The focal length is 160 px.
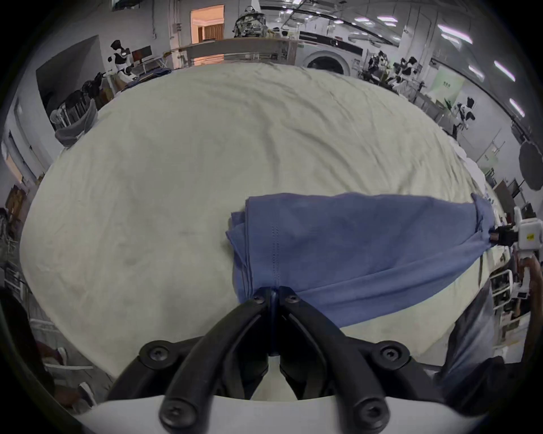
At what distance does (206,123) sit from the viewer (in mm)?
204

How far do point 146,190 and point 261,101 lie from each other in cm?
25.0

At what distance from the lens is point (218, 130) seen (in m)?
0.195

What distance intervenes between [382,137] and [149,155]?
1.319 feet

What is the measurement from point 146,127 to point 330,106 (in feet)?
1.203

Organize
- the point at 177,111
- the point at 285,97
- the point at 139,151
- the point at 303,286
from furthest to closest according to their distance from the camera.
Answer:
the point at 285,97 → the point at 177,111 → the point at 139,151 → the point at 303,286

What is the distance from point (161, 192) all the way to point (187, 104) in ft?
0.728

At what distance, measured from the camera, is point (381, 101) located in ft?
1.342

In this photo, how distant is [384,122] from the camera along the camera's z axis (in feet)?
0.961

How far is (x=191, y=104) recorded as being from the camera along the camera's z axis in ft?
0.781

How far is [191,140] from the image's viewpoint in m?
0.183

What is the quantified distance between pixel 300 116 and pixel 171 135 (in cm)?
20.7

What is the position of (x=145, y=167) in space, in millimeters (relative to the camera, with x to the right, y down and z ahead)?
(-161, -64, 158)

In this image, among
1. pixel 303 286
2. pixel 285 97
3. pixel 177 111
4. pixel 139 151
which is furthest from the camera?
pixel 285 97

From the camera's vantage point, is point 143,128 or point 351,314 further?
point 143,128

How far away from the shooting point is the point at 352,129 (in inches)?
9.40

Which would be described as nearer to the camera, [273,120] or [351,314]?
[351,314]

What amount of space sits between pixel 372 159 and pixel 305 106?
0.542 ft

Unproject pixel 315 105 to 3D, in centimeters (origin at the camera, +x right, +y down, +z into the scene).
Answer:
(9.0, -22.9, 27.0)

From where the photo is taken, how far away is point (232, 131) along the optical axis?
0.198 m

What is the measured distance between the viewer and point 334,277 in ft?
0.413

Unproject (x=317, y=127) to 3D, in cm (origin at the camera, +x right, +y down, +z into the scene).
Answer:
(7.3, -14.5, 22.5)

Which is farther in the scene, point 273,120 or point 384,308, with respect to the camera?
point 273,120
